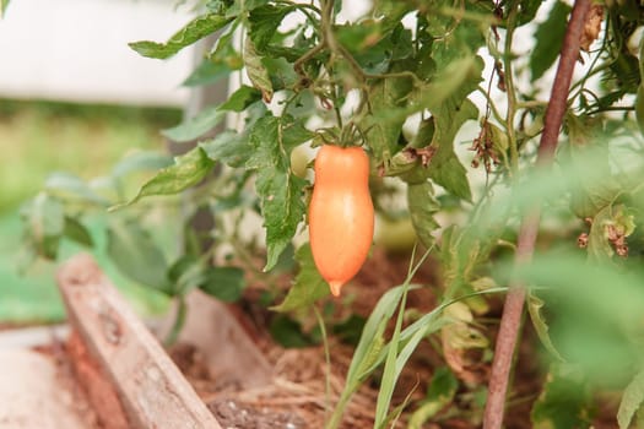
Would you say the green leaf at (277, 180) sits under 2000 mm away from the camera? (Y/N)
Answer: Y
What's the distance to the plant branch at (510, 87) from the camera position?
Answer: about 850 mm
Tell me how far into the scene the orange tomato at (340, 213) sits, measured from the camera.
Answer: about 817 mm
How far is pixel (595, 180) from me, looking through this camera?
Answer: about 871 mm
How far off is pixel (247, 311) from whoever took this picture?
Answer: about 1272 mm
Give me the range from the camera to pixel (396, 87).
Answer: about 883 mm
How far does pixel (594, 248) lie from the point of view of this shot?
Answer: about 845 mm
